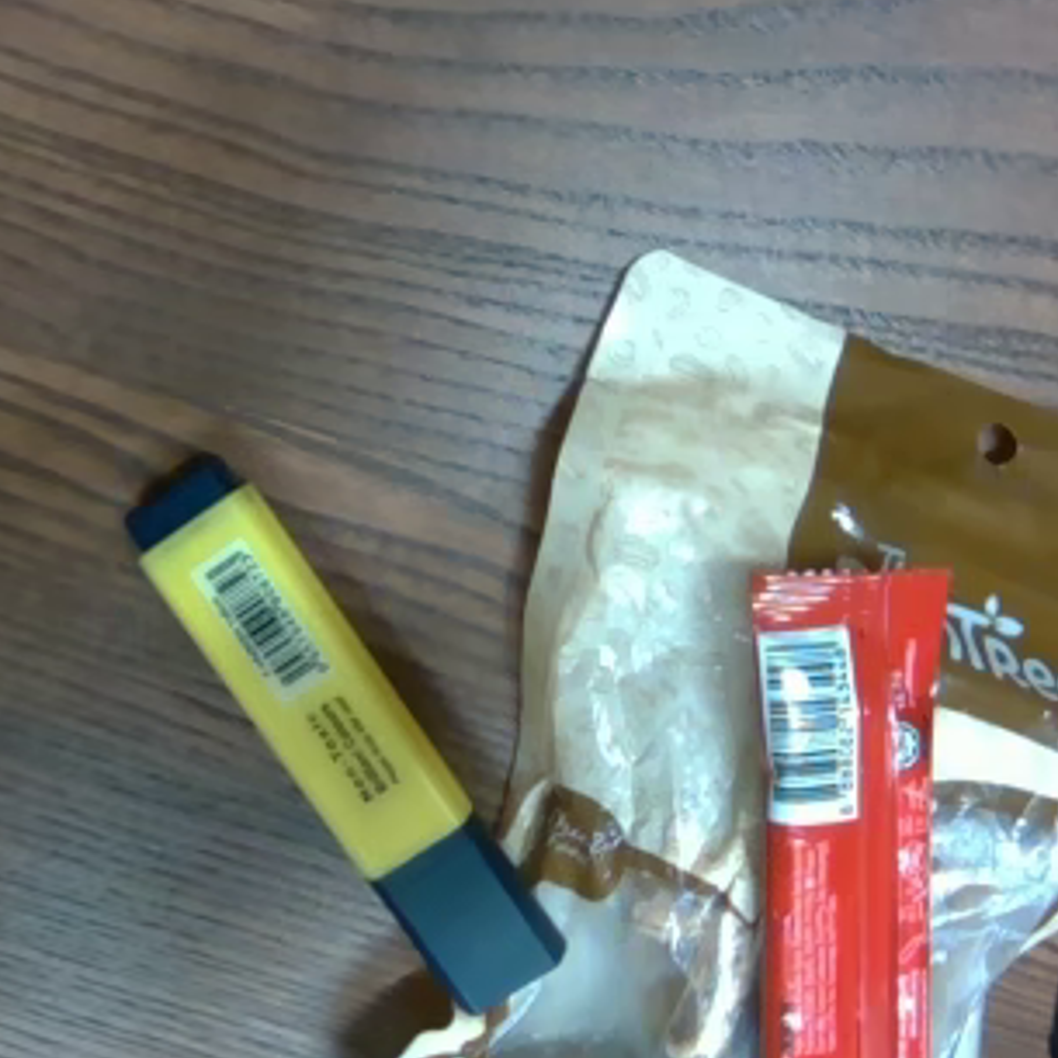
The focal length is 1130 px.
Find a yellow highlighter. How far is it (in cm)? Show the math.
Location: (227, 570)
Edge pixels: (168, 482), (517, 992)
Span in pixels = sqrt((517 - 168)^2 + (992 - 482)^2) = 618 px
Physical span ≈ 11.6 cm
Depth = focal length * physical span / span in pixels = 1130 * 11.6 / 618 = 21.2 cm
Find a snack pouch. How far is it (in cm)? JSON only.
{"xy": [775, 449], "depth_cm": 20.3}
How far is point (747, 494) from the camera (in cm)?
19.9
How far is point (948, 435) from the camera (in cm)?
21.1
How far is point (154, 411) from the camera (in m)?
0.214
